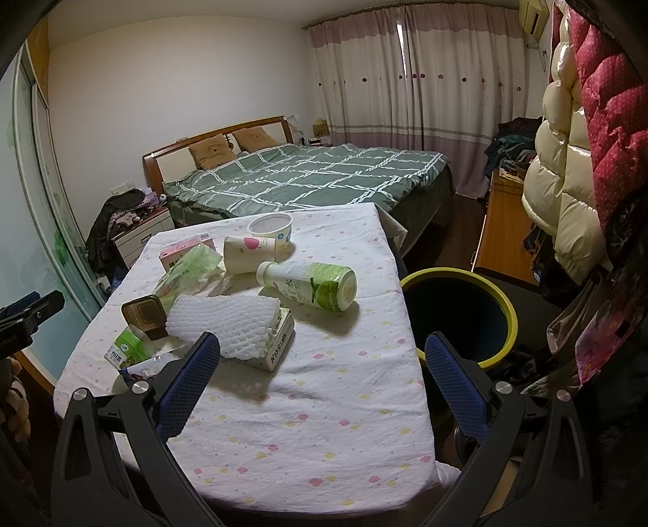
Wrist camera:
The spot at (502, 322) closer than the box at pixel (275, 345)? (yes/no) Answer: No.
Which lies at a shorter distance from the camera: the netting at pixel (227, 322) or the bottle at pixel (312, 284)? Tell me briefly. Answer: The netting.
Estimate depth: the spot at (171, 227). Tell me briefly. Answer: About 190.1 centimetres from the camera.
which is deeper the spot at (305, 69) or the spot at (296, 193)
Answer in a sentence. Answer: The spot at (305, 69) is farther.
